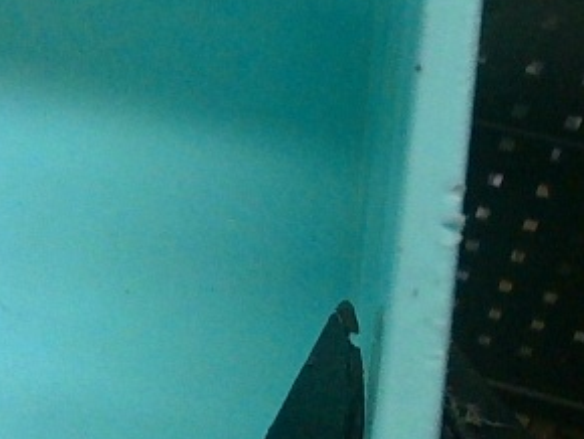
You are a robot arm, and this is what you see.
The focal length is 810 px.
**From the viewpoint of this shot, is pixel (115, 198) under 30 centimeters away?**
yes

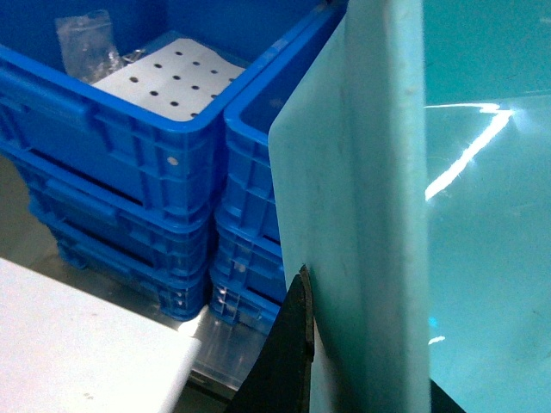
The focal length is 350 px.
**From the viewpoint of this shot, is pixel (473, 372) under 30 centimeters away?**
yes

